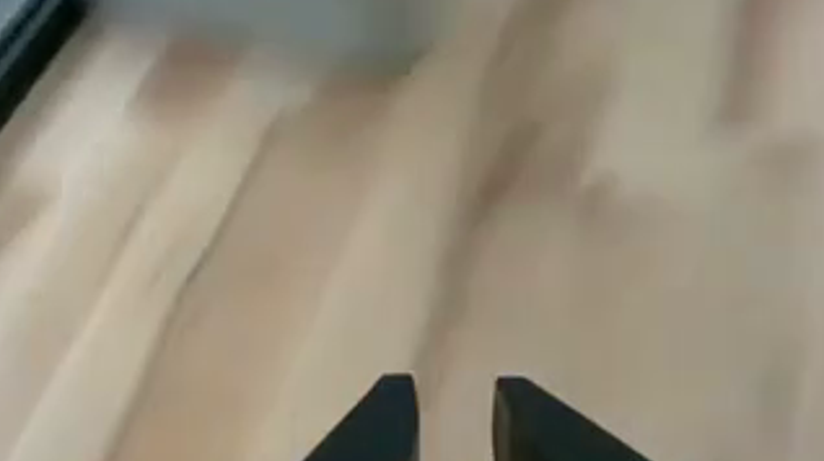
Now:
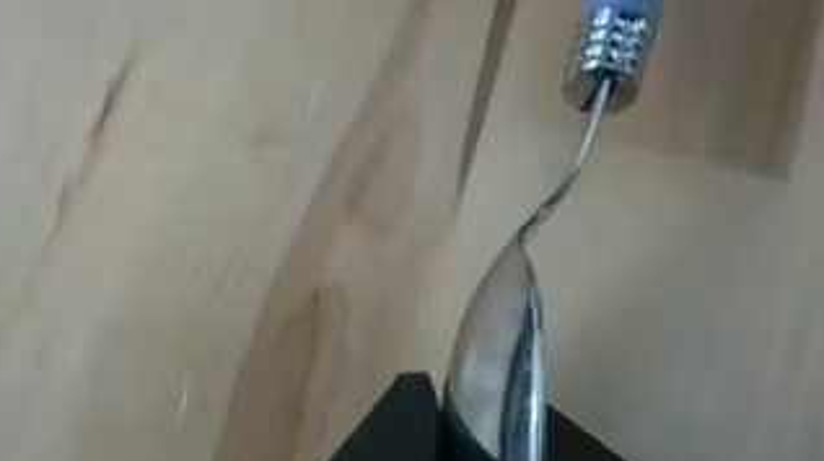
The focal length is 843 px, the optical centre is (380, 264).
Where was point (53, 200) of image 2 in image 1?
out of view
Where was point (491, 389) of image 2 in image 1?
moved
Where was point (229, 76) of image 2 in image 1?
out of view
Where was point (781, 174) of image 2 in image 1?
out of view
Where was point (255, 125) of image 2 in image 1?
out of view
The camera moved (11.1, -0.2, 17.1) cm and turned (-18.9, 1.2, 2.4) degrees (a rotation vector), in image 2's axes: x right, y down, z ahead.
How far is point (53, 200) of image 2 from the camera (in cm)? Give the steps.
Match in image 1: out of view, so can't triangulate
Estimated depth ≈ 12.6 cm
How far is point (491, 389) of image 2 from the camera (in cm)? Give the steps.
Match in image 1: it moved, so can't triangulate
Estimated depth ≈ 8.9 cm
